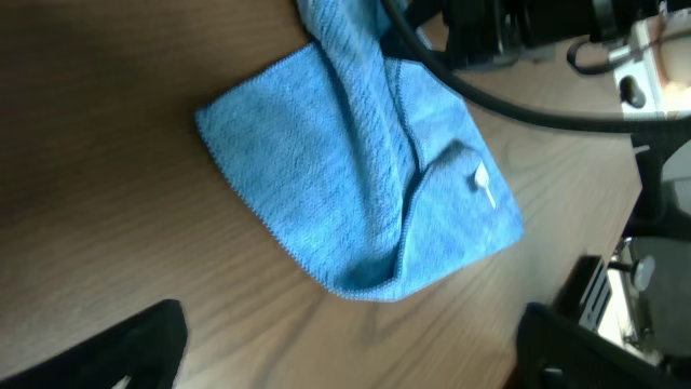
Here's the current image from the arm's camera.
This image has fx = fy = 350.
* **pixel (157, 171) distance to camera:** 16.3 centimetres
* **far object pixel (522, 179) vs pixel (309, 211):** pixel (522, 179)
* **pixel (66, 322) or pixel (256, 271) in front:** pixel (66, 322)
* **estimated 3D distance, pixel (16, 280) to pixel (517, 41):** 24.8 centimetres
* **pixel (517, 41) observed depth:** 18.5 centimetres
